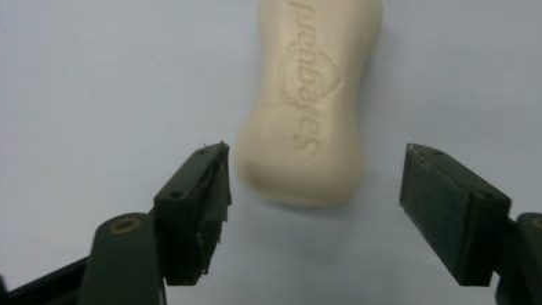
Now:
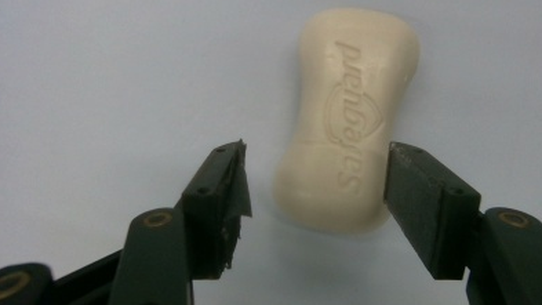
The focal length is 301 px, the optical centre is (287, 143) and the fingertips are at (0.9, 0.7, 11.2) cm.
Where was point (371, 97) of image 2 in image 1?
[327, 55]
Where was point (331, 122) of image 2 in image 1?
[286, 82]
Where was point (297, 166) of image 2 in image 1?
[252, 131]
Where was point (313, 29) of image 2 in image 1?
out of view
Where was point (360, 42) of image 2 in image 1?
[314, 0]
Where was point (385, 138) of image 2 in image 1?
[345, 99]
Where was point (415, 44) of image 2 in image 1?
[376, 1]
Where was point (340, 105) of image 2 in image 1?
[295, 65]
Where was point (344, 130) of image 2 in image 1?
[299, 90]
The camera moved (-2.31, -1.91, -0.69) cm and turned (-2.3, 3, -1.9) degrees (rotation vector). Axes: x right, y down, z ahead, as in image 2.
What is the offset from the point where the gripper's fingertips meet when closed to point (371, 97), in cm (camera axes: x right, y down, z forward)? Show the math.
Same point in image 1: (327, 55)
Lens distortion: small
With the camera's turn undone = (327, 55) rotated by (2.3, -3, 1.9) degrees = (315, 43)
Disparity in x = 315 - 371 = -56 px
Pixels from centre = 315 - 287 = 28 px
Depth = (focal length * move right - pixels from centre * move ahead) / disparity = (301 * (-2.31) - 28 * (-0.69)) / (-56) = (-695.31 - (-19.32)) / (-56) = -675.99 / (-56) = 12.1 cm
Right of the camera = (x - centre x) * depth / focal length = (371 - 287) * 12.1 / 301 = 3.4 cm
Down from the camera = (y - centre y) * depth / focal length = (97 - 143) * 12.1 / 301 = -1.8 cm
Offset = (right, down, depth) - fingertips = (3.4, -1.8, 12.1) - (0.9, 0.7, 11.2) = (2.5, -2.5, 0.9) cm
Is that point where the fingertips would close? no
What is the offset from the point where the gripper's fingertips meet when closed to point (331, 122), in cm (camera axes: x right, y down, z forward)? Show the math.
Same point in image 1: (286, 82)
Lens distortion: small
With the camera's turn undone = (286, 82) rotated by (2.3, -3, 1.9) degrees = (272, 69)
Disparity in x = 272 - 331 = -59 px
Pixels from centre = 272 - 287 = -15 px
Depth = (focal length * move right - pixels from centre * move ahead) / disparity = (301 * (-2.31) - (-15) * (-0.69)) / (-59) = (-695.31 - 10.35) / (-59) = -705.66 / (-59) = 12.0 cm
Right of the camera = (x - centre x) * depth / focal length = (331 - 287) * 12.0 / 301 = 1.8 cm
Down from the camera = (y - centre y) * depth / focal length = (122 - 143) * 12.0 / 301 = -0.8 cm
Offset = (right, down, depth) - fingertips = (1.8, -0.8, 12.0) - (0.9, 0.7, 11.2) = (0.9, -1.5, 0.8) cm
Is that point where the fingertips would close? maybe
